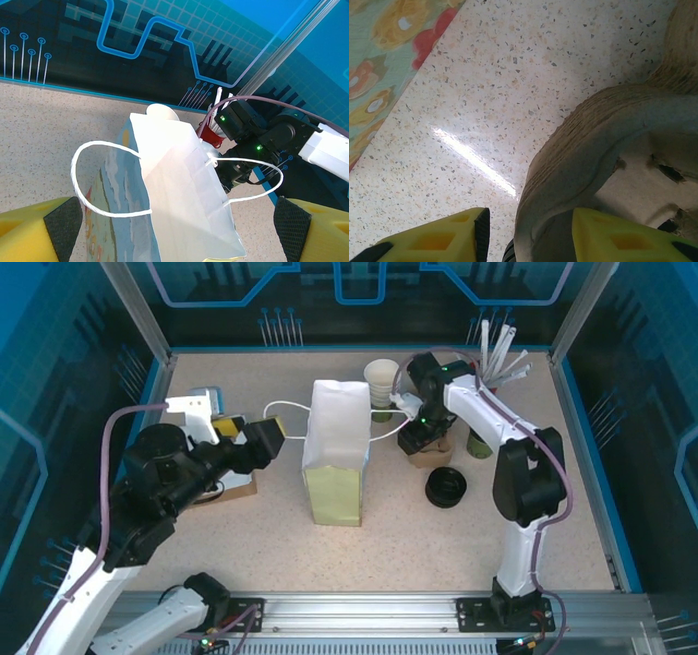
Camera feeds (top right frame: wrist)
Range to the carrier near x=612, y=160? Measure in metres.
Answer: 0.078 m
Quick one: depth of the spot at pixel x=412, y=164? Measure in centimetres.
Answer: 20.7 cm
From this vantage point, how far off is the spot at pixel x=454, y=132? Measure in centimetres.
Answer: 19.0 cm
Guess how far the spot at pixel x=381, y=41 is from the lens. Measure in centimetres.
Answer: 12.1 cm
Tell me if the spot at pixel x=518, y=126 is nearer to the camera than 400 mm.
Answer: Yes
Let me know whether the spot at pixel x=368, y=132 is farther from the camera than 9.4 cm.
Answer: Yes
